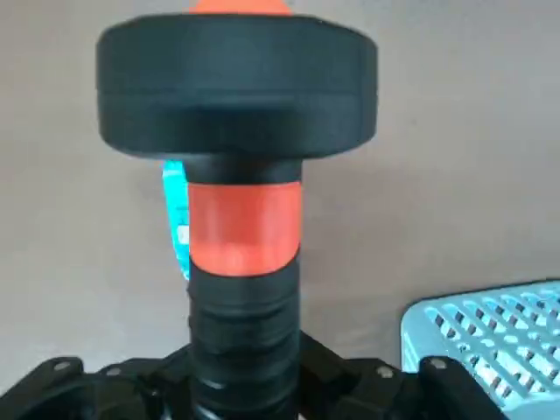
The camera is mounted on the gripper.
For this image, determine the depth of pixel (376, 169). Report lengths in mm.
311 mm.
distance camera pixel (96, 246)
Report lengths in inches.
Its depth is about 12.7 in.
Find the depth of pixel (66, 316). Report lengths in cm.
About 34.1 cm from the camera.
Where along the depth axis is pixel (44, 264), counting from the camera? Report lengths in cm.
32.4 cm.
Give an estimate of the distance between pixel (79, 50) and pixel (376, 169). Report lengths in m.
roughly 0.272 m
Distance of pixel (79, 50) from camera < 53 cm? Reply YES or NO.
YES
